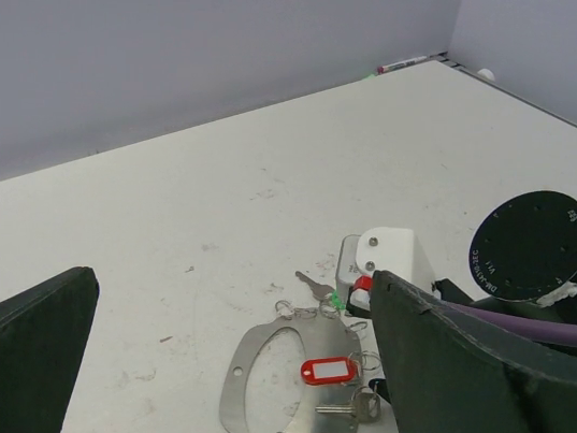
I'd like the distance from the camera to point (x=358, y=211). In inches, please. Answer in JSON.

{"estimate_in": 23.7}

I'd like the distance from the camera to point (x=235, y=14). In inches, please. Answer in JSON.

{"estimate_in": 28.3}

I'd like the distance from the camera to point (x=471, y=201). In inches, please. Answer in JSON.

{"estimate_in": 24.7}

I'd like the distance from the camera to point (x=447, y=216). In inches, please. Answer in JSON.

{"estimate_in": 23.7}

I'd like the distance from the camera to point (x=331, y=397). In inches, please. Answer in JSON.

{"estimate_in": 16.1}

I'd like the distance from the camera to point (x=293, y=182). In inches, please. Answer in JSON.

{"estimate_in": 25.3}

